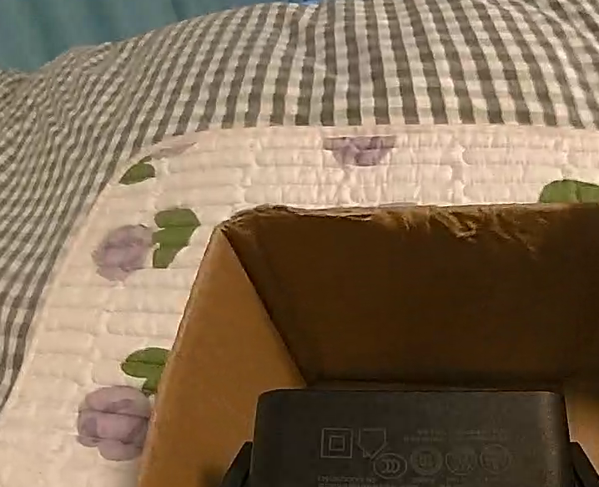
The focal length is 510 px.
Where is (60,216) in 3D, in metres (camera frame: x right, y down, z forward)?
(-0.183, -0.025, 0.362)

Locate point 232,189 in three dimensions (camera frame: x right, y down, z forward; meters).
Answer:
(-0.042, -0.034, 0.315)

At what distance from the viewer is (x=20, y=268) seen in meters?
0.338

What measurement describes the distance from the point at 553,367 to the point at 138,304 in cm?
21.5

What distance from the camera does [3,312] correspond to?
313mm

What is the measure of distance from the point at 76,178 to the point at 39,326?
14.2 centimetres

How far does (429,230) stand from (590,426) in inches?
4.72

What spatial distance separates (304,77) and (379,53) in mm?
60

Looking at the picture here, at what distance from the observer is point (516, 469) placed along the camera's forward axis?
0.079 meters

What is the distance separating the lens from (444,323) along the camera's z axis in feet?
0.579

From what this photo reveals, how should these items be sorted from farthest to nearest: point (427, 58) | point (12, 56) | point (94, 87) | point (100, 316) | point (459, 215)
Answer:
point (12, 56) → point (94, 87) → point (427, 58) → point (100, 316) → point (459, 215)

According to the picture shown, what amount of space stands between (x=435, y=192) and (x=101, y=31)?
1191 mm

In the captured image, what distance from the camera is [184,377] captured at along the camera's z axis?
131 millimetres

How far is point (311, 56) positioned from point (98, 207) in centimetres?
20.2

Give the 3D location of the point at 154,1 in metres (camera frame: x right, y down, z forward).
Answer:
(-0.445, -0.701, 1.337)

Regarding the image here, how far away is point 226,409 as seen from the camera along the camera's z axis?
0.150m

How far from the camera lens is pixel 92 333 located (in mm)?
272

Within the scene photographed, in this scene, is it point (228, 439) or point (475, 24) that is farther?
point (475, 24)

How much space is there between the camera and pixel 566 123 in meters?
0.294

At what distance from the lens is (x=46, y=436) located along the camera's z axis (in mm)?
234

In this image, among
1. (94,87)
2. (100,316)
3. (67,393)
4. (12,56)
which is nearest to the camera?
(67,393)

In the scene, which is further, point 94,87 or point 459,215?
point 94,87

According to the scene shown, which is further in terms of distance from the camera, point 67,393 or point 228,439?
point 67,393
